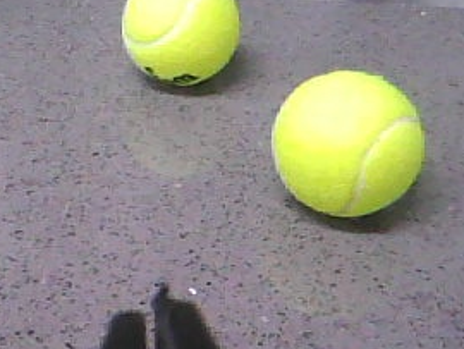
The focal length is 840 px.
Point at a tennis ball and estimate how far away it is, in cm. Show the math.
Pixel: (346, 131)
Edges: (272, 143), (423, 143)
Apparent span = 423 - 272 = 151 px
True span ~ 6.5 cm
Depth = focal length * true span / apparent span = 840 * 6.5 / 151 = 36.2 cm
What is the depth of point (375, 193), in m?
0.368
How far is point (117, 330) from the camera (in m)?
0.103
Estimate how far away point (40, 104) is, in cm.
47.5
